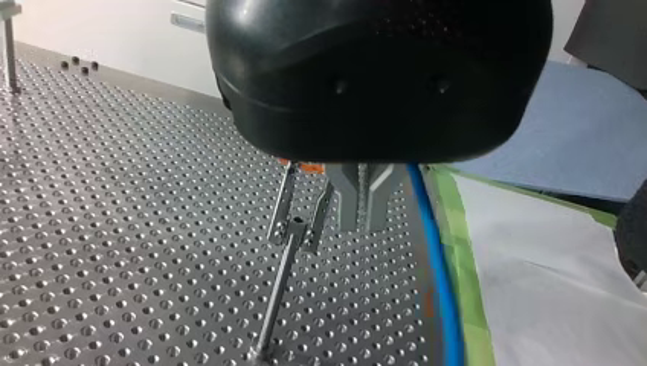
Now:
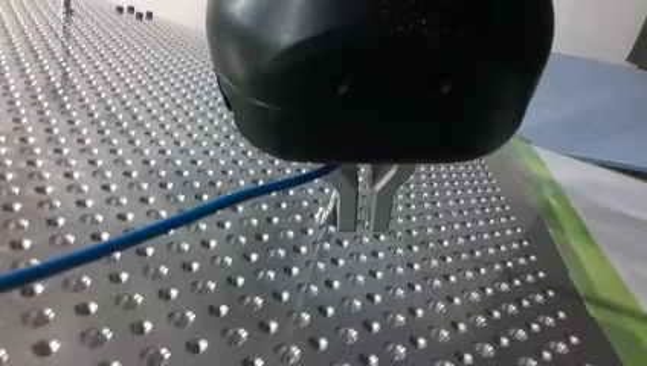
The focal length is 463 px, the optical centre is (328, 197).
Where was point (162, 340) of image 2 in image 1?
out of view
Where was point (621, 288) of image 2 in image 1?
out of view
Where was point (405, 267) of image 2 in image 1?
out of view
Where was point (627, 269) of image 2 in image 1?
[506, 345]
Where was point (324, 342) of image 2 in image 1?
out of view
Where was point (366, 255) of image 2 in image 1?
out of view
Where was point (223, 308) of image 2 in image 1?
out of view
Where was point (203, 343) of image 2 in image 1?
out of view
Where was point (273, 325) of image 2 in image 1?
out of view
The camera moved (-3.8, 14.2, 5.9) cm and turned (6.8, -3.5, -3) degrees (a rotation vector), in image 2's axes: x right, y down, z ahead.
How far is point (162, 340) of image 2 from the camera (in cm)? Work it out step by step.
In image 1: out of view, so can't triangulate
Depth by eye ≈ 15.6 cm
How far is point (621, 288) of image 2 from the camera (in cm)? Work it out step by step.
In image 1: out of view, so can't triangulate
Depth by eye ≈ 29.7 cm
